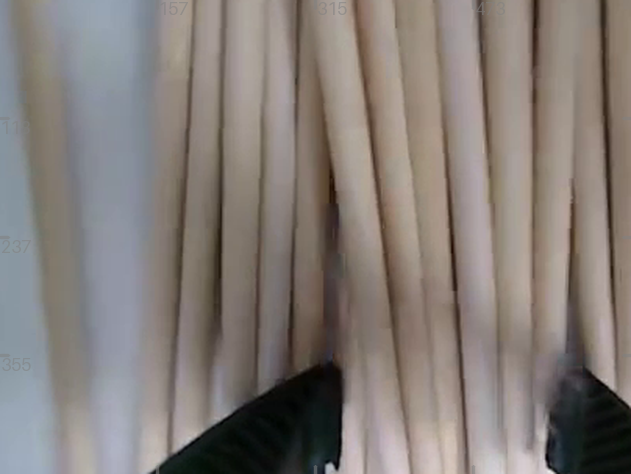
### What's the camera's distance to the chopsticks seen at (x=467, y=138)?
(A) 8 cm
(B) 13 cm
B

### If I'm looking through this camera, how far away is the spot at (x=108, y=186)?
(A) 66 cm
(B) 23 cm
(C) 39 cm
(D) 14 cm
D

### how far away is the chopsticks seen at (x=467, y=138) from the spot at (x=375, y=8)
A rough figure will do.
3 cm

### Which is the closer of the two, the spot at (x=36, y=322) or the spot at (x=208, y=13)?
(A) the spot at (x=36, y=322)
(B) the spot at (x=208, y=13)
B

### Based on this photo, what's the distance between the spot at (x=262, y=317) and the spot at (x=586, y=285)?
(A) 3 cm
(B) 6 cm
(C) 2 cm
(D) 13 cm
B

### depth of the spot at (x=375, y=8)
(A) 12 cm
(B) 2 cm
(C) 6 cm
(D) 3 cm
A

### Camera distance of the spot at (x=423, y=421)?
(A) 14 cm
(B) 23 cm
A

